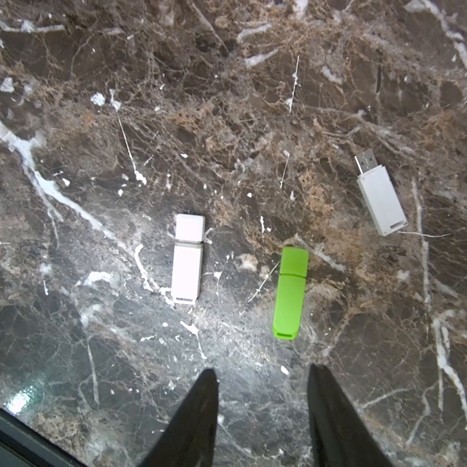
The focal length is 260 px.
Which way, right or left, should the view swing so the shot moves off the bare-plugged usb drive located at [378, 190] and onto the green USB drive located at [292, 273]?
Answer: left
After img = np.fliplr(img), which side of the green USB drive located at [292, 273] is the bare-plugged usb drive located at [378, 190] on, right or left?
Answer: left
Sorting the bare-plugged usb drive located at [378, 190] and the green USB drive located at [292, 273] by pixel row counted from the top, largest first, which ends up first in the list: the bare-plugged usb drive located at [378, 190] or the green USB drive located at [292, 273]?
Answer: the green USB drive
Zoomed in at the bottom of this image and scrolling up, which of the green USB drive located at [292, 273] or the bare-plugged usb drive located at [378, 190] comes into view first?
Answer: the green USB drive
